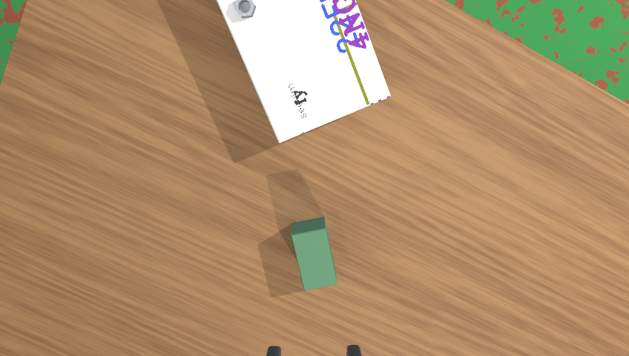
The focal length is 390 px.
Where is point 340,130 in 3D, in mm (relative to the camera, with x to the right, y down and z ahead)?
(17, -31, 253)

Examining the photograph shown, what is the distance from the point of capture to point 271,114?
22.0 centimetres

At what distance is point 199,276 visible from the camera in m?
0.28

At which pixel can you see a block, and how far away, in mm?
(314, 254), 246 mm

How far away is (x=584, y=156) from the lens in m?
0.26

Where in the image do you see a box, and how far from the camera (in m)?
(306, 60), 0.213 m

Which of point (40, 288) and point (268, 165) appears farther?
point (40, 288)

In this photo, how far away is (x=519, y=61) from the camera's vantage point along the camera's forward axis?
0.24 metres

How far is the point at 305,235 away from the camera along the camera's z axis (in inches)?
9.59

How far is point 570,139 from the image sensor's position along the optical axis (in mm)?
254

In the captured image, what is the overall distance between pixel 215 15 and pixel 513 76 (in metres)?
0.19

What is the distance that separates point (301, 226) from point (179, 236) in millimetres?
87

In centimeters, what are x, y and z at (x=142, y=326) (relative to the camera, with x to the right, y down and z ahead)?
(-12.6, 10.9, 28.5)

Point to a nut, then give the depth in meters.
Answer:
(245,14), 0.203 meters

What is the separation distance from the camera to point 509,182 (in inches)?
10.26

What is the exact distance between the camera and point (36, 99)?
0.25m

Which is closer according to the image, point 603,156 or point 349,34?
point 349,34

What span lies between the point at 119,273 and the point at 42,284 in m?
0.06

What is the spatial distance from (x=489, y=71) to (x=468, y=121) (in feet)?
0.11

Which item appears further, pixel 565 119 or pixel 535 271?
pixel 535 271
